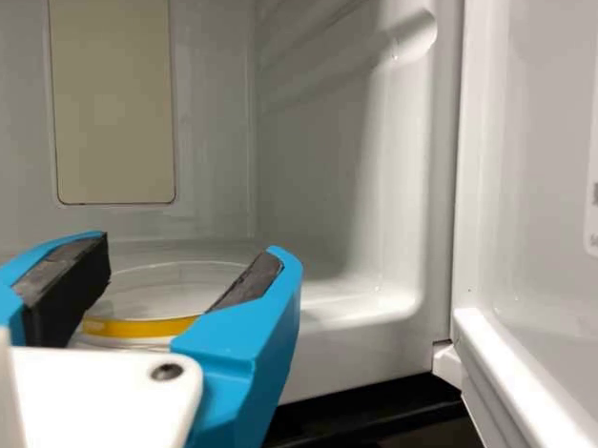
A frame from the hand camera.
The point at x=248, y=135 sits 43 cm from the camera.
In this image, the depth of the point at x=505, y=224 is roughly 15 cm.
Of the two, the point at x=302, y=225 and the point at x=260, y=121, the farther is the point at x=260, y=121.
